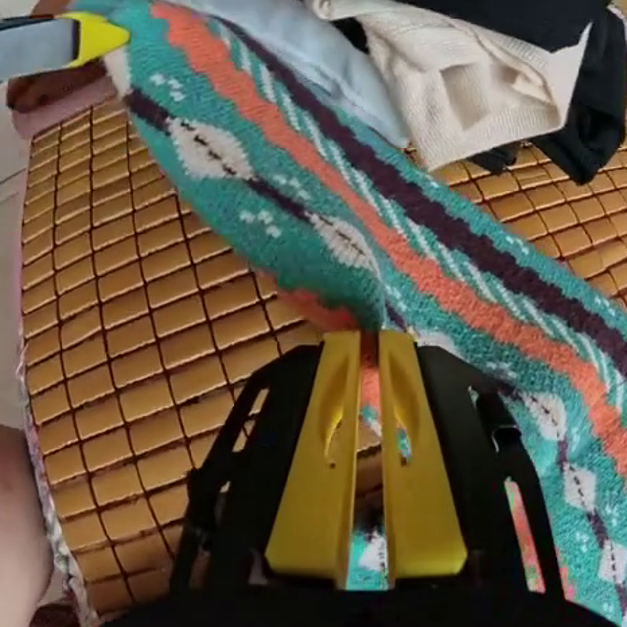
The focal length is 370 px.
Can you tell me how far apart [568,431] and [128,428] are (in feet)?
0.846

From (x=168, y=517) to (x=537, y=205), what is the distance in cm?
32.2

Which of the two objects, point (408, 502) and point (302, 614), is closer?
point (302, 614)

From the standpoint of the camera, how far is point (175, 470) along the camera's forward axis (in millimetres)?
193

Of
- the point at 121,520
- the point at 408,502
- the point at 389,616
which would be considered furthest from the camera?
the point at 121,520

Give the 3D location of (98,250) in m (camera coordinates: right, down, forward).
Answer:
(-0.149, -0.044, 0.238)

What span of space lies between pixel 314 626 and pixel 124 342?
0.211m

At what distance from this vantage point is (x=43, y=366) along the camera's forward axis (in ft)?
0.701

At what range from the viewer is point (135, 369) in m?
0.211

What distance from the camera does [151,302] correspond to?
224mm

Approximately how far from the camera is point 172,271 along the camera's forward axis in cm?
23.0

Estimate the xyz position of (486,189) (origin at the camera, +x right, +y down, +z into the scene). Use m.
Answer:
(0.124, -0.093, 0.247)

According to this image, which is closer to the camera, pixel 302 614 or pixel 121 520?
pixel 302 614

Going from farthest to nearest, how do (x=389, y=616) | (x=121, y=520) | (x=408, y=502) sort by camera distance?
(x=121, y=520) → (x=408, y=502) → (x=389, y=616)

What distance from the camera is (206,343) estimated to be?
21.5 centimetres

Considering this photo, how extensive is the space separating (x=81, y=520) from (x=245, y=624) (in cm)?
20.8

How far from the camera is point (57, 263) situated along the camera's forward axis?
0.775 ft

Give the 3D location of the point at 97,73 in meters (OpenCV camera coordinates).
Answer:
(-0.199, -0.212, 0.271)

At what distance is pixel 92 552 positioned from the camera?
17.8 centimetres

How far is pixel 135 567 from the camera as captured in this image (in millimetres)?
175

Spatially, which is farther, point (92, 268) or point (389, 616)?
point (92, 268)

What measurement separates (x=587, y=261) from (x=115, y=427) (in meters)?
0.338
